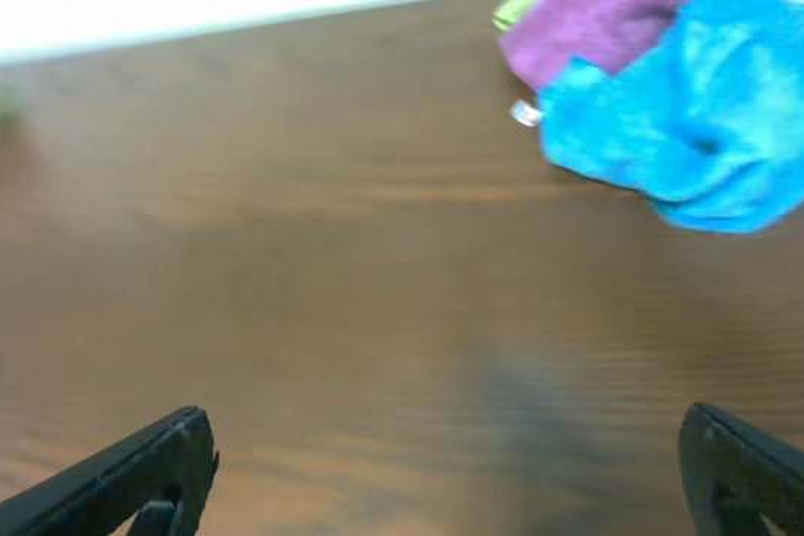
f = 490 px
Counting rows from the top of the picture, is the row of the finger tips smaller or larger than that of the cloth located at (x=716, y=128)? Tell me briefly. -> The row number is larger for the finger tips.
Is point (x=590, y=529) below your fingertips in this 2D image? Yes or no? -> Yes.
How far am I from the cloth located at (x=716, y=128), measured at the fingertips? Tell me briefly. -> 23.6 centimeters.
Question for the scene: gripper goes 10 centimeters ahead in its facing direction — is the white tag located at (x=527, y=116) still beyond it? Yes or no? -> yes
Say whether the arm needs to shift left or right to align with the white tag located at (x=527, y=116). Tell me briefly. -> right
